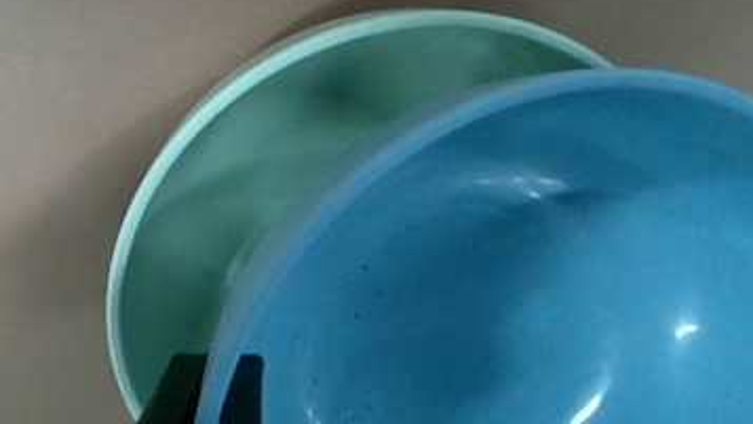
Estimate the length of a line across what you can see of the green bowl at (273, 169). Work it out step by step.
Physical size ≈ 10.5 cm
Edges: (106, 302), (494, 15)
Size in the image = sqrt((494 - 106)^2 + (302 - 15)^2) = 483 px
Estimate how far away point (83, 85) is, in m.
0.211
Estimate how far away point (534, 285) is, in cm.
17.7
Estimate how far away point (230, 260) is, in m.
0.202
